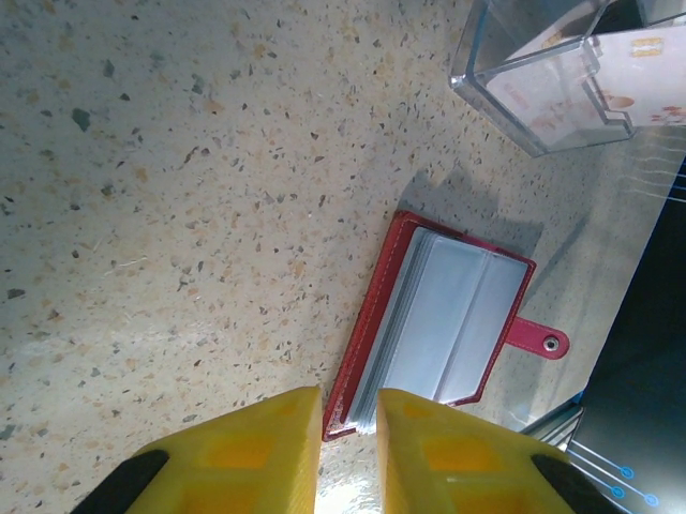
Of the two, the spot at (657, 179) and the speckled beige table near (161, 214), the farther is the spot at (657, 179).
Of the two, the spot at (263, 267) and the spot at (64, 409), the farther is the spot at (263, 267).
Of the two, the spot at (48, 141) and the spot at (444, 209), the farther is the spot at (444, 209).
